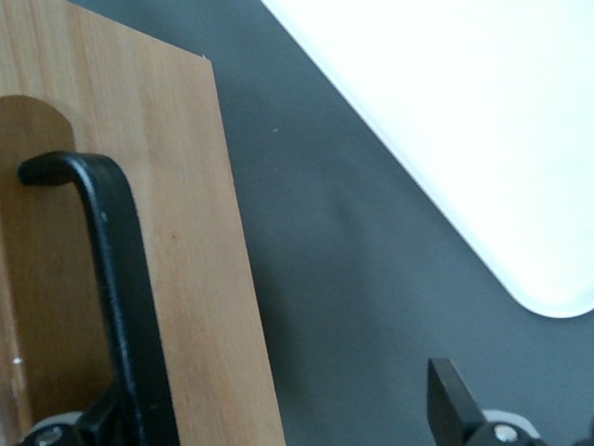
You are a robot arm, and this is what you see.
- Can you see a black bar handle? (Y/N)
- Y
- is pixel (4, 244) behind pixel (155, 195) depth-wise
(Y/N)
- N
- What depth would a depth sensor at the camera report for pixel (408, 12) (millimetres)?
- About 343mm.
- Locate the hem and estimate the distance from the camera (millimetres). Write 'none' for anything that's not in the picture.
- none
